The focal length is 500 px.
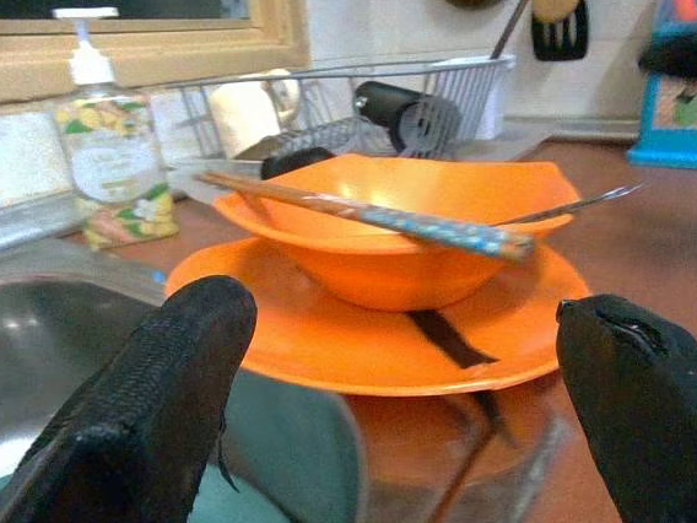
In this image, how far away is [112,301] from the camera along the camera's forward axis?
34.3 centimetres

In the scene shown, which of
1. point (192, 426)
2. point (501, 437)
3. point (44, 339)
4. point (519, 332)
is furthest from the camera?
point (44, 339)

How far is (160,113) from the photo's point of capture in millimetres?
564

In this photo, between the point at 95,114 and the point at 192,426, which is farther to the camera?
the point at 95,114

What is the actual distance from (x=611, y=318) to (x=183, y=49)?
2.032 feet

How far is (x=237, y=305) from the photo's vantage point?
0.309 feet

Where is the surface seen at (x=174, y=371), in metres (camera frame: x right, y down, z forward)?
(-0.024, 0.015, 0.068)

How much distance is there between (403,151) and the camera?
536 mm

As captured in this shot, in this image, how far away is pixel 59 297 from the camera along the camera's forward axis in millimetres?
363

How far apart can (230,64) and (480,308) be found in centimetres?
52.0

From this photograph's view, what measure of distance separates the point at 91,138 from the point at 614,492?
41.6 centimetres

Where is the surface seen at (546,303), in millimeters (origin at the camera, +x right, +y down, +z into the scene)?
(103, 22, 255)

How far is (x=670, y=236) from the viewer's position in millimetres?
361

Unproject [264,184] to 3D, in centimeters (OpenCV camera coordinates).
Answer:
(-4.5, -4.1, 26.6)

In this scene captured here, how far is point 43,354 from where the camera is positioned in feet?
1.216

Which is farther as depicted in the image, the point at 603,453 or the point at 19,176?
the point at 19,176

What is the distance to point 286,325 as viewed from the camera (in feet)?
0.828

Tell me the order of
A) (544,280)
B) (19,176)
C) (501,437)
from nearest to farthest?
1. (501,437)
2. (544,280)
3. (19,176)

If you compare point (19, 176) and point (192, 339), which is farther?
point (19, 176)

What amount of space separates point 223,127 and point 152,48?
0.441 feet

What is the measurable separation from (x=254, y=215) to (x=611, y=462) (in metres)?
0.219

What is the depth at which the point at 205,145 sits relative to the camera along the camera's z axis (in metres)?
0.578

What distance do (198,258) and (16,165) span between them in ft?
0.909
